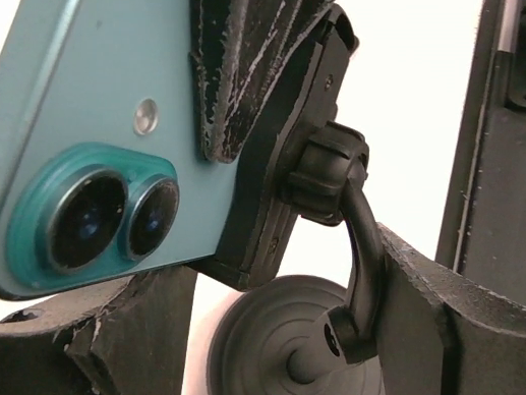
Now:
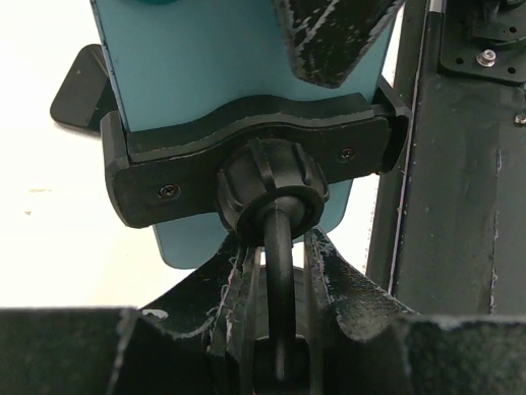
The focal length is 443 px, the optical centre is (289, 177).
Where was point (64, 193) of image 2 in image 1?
hidden
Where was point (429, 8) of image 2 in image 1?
[498, 47]
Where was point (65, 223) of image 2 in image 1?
hidden
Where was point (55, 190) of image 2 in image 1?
hidden
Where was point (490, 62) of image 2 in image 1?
out of view
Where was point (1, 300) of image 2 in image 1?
hidden
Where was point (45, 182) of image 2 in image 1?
hidden
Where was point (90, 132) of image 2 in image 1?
hidden
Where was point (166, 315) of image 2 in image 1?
on the gripper
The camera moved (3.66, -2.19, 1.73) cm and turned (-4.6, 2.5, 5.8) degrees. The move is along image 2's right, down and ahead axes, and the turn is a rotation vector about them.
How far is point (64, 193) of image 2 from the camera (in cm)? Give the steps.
Match in image 1: hidden, so can't triangulate
Depth ≈ 31.0 cm
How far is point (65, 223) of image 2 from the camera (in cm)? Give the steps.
Match in image 1: hidden, so can't triangulate
Depth ≈ 30.2 cm
